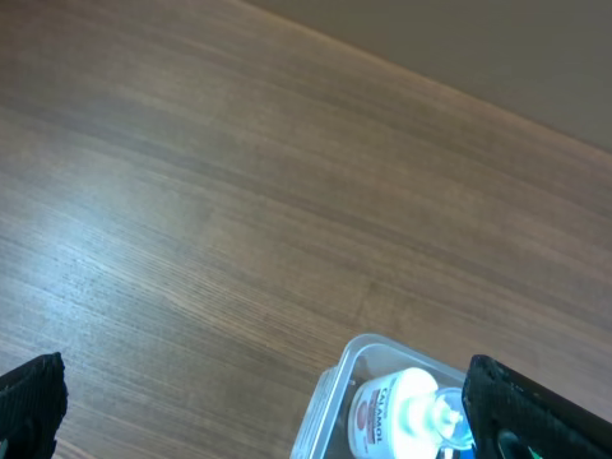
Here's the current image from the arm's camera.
Between the spot at (x=473, y=94) and the spot at (x=235, y=198), which is further from where the shot was taken?
Answer: spot at (x=473, y=94)
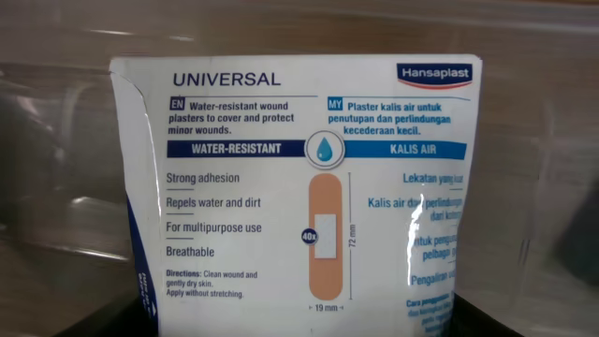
Between the spot at (x=574, y=62) and the spot at (x=231, y=258), which is further from where the shot was taken?
Answer: spot at (x=574, y=62)
